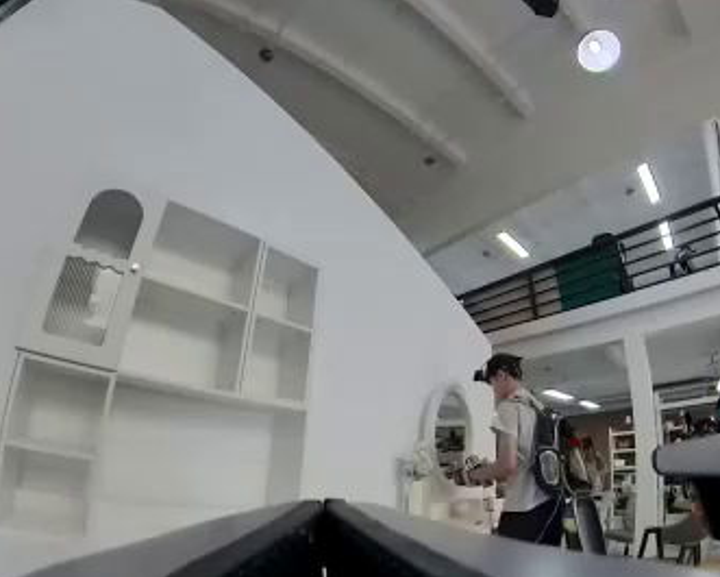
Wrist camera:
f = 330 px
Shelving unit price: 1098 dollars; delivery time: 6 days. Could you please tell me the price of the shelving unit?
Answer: 1098 dollars
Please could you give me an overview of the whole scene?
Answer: This is a bright indoor space with a high white ceiling, a large white wall and an upper level behind a dark railing. A white shelving unit stands on the left, and a person wearing a cap and a backpack stands near an oval mirror on the right. Chairs and shelves can be seen in the background.
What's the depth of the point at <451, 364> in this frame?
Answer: Looks like 2.30 m.
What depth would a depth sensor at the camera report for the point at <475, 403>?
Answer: The camera is 2.32 m from the point at <475, 403>.
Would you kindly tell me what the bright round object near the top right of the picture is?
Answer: It is a ceiling lamp that is switched on.
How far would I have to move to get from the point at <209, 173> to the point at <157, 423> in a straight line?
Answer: Looks like 1.20 m.
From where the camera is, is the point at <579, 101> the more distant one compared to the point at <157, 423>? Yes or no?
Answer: yes
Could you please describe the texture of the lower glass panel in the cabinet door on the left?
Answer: The panel has a ribbed texture with fine vertical lines.
